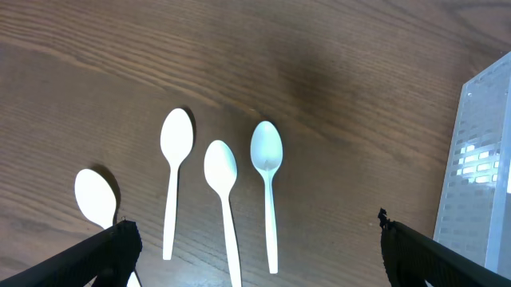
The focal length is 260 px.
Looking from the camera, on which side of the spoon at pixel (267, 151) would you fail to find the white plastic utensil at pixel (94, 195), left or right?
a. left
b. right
b
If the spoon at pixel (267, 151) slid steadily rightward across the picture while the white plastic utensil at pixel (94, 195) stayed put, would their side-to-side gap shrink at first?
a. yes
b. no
b
